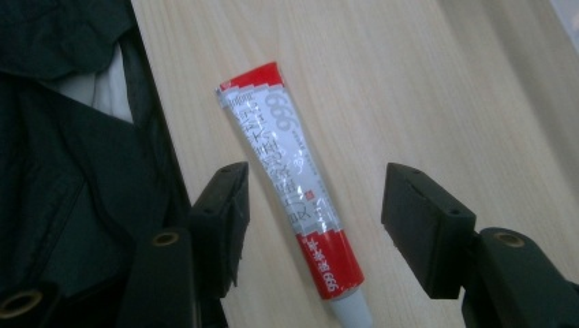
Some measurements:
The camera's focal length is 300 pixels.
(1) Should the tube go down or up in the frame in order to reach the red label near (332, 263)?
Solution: down
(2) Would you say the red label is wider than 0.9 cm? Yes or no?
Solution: yes
